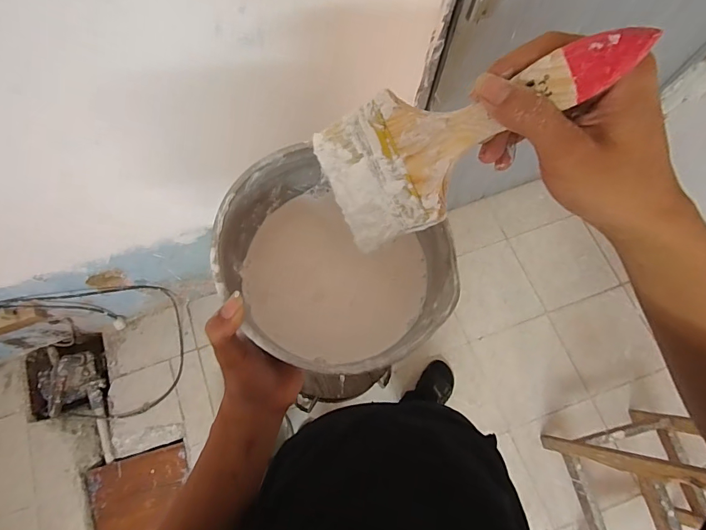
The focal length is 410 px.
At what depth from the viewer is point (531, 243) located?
1.50 metres

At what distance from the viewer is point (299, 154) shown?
346mm

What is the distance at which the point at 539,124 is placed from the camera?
0.21 meters

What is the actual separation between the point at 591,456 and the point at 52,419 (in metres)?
1.65

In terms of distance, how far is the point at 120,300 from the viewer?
50.73 inches

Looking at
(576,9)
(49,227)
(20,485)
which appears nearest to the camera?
(576,9)

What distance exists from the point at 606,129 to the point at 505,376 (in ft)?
4.46

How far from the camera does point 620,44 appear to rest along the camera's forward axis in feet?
0.63

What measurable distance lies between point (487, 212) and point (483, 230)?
0.308 feet

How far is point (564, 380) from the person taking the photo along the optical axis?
1.43 m

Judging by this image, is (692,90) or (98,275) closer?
(98,275)

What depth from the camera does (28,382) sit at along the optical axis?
1.33 m

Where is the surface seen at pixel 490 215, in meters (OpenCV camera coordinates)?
(0.521, -0.190, 1.595)

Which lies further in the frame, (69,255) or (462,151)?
(69,255)

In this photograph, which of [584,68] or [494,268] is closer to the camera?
[584,68]

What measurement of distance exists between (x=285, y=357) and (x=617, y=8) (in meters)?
0.91

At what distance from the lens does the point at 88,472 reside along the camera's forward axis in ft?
4.14

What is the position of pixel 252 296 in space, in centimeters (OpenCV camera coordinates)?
(-9.3, 2.9, 37.0)

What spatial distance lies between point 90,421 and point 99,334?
287mm

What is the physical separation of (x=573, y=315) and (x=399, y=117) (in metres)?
1.40

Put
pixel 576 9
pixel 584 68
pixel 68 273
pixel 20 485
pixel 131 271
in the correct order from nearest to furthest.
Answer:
pixel 584 68 < pixel 576 9 < pixel 68 273 < pixel 131 271 < pixel 20 485

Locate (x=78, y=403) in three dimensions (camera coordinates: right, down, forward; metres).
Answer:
(-0.928, 0.468, 1.319)

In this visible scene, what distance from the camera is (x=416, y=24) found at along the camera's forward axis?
690 mm
